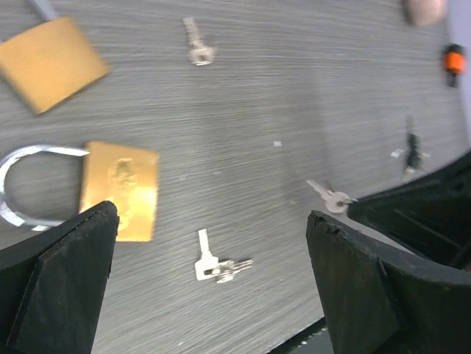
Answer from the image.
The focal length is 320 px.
> The padlock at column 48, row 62 would linger in the frame longest under a pan in which direction, right or left?
Left
> Slicing the image top to bottom at a point between the padlock and the key at column 206, row 265, would the padlock be in the left or right half?
Left
> In a coordinate system for this image where y increases upward, would the padlock get a lower y value than the key at column 206, row 265?
No
